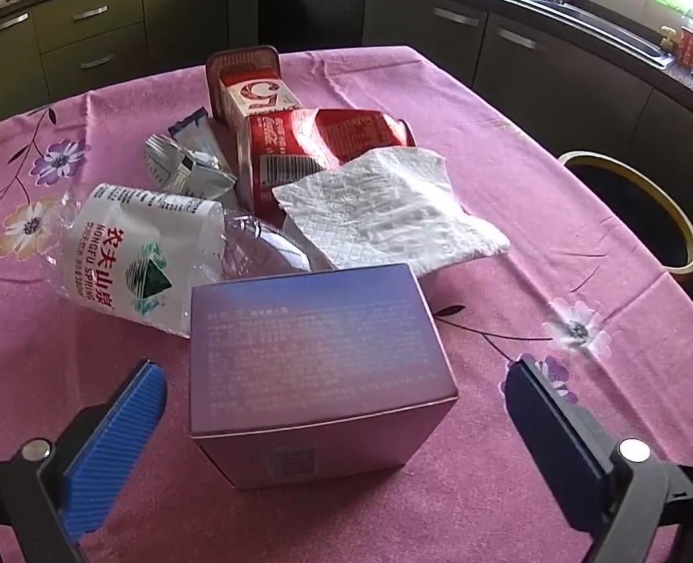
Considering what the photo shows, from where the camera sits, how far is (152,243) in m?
0.170

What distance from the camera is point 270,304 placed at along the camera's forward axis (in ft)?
0.424

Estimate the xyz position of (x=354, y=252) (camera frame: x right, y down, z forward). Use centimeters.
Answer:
(0.4, -1.3, 18.7)

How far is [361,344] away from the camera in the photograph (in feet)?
0.403

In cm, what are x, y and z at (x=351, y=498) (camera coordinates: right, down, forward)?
(0.3, 9.5, 16.1)

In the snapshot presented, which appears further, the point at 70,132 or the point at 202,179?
the point at 70,132

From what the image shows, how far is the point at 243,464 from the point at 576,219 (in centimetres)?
31.1

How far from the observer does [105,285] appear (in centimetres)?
16.6

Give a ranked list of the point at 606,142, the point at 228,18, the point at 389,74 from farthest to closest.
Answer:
1. the point at 228,18
2. the point at 606,142
3. the point at 389,74

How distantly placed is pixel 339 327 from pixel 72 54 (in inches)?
69.56

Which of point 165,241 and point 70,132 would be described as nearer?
point 165,241

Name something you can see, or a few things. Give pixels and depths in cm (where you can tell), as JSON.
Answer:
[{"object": "dented red can", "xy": [320, 143], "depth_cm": 24.5}, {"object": "purple box", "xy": [317, 364], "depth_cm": 11.7}, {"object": "rumpled white paper towel", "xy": [387, 209], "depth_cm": 20.8}, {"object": "crushed clear water bottle", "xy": [140, 266]}]

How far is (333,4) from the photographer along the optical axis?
42.35 inches

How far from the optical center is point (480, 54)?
0.827 metres

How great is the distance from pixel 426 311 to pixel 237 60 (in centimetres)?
31.5

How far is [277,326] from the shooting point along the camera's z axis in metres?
0.124

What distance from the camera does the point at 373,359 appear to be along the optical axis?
0.120m

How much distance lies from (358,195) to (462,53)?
0.869 meters
